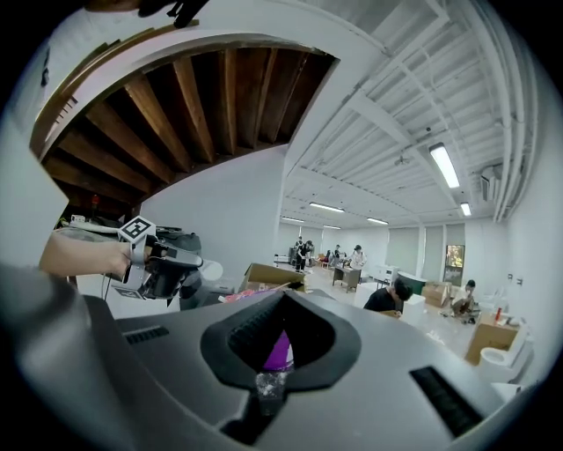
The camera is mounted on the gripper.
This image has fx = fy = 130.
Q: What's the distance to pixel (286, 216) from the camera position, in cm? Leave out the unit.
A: 524.3
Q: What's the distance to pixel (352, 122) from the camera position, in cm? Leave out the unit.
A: 125.4
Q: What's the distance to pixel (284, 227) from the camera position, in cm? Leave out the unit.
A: 547.4
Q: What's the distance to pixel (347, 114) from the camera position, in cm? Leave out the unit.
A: 116.2
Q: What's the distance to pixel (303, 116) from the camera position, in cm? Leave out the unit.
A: 120.6
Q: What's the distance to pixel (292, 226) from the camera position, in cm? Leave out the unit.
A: 557.4
